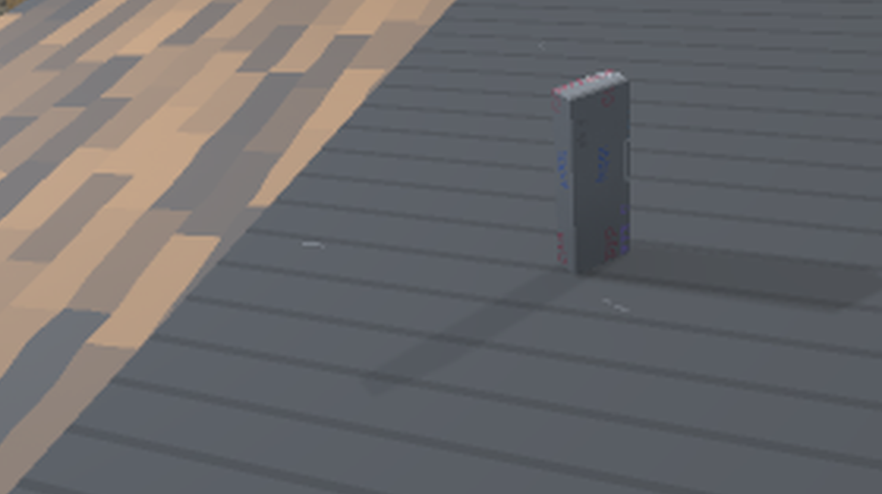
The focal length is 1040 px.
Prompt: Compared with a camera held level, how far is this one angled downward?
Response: 33°

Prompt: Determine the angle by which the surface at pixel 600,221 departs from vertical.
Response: 0°

